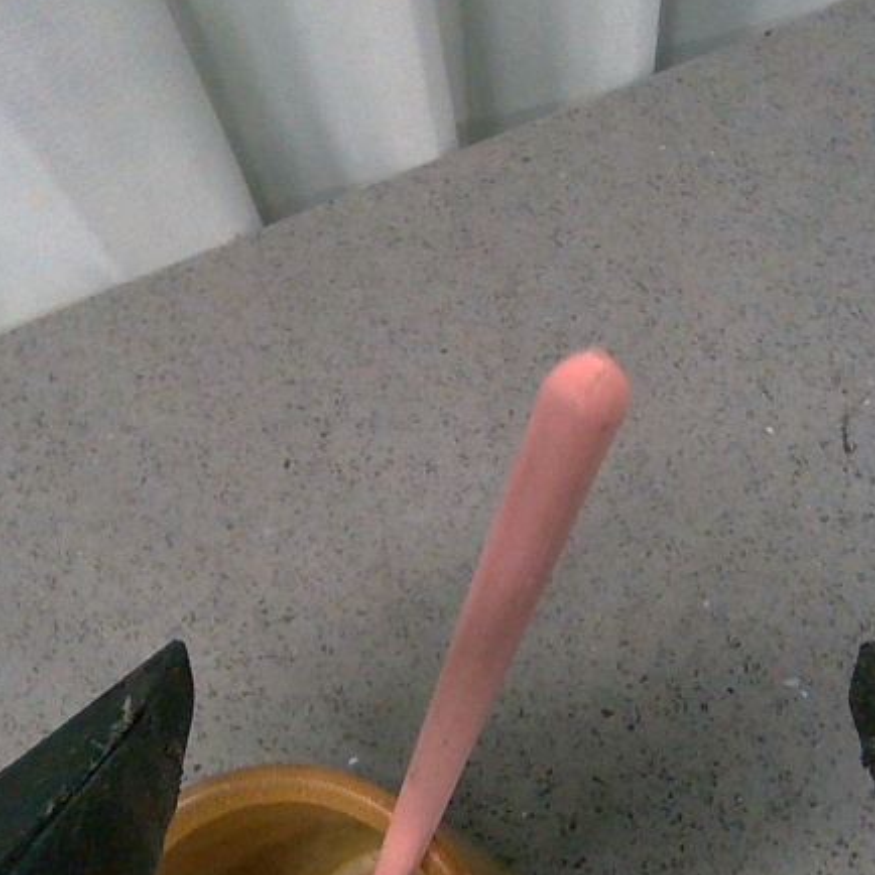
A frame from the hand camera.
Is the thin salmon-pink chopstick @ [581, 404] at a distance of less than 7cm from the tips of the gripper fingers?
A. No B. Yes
B
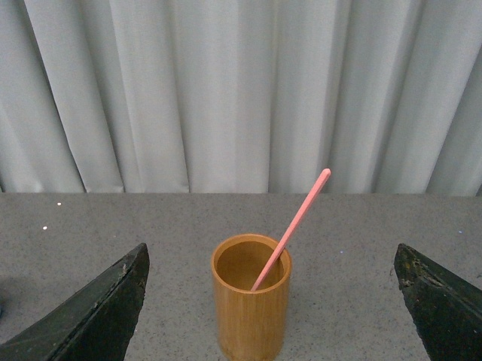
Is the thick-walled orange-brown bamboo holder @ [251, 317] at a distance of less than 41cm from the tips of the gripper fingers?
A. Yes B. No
A
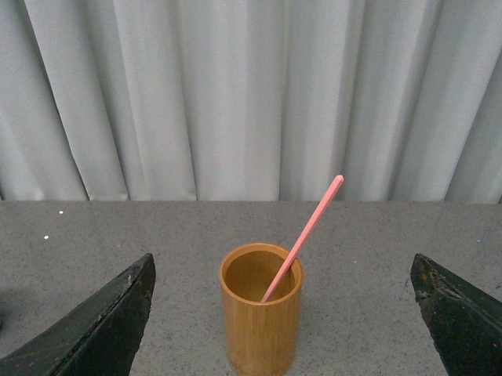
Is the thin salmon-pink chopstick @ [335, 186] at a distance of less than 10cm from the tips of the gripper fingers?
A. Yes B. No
B
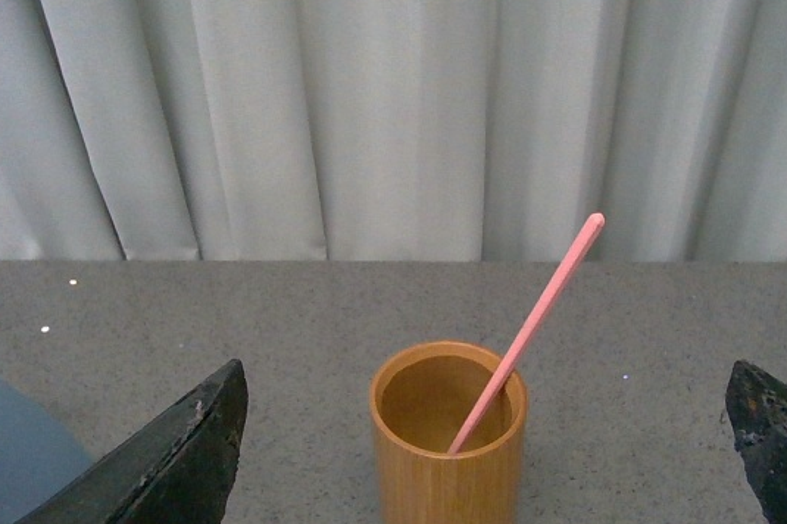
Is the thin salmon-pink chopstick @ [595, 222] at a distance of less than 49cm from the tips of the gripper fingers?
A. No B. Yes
B
